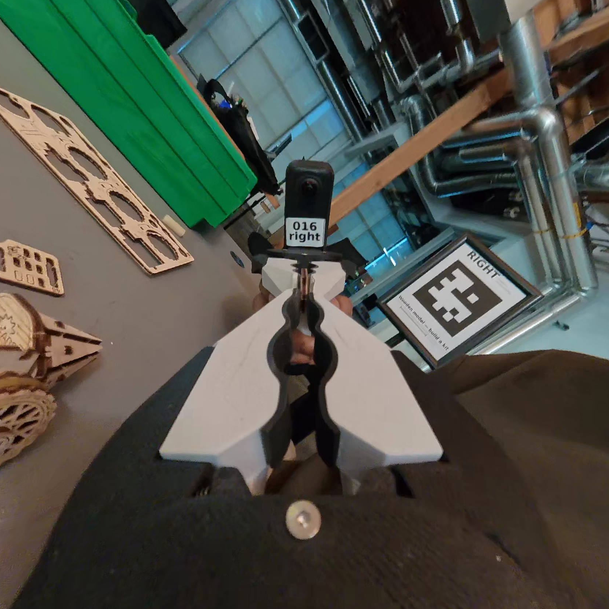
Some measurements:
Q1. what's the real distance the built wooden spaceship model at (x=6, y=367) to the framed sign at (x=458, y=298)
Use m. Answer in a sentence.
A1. A string stretched from the built wooden spaceship model at (x=6, y=367) to the framed sign at (x=458, y=298) would measure 0.823 metres.

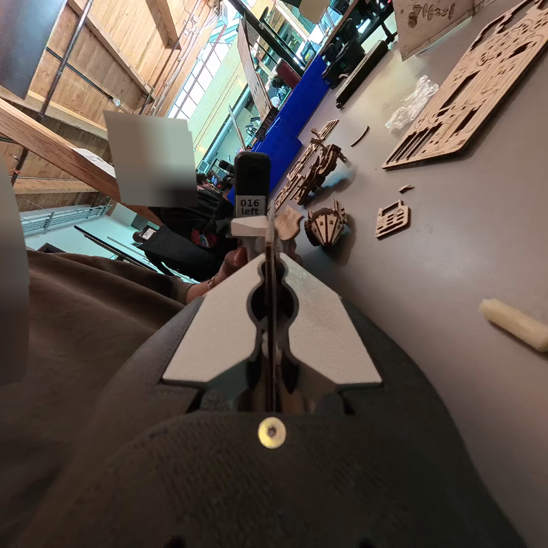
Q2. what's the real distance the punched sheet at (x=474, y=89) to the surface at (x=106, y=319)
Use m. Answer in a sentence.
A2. A string stretched from the punched sheet at (x=474, y=89) to the surface at (x=106, y=319) would measure 0.458 metres.

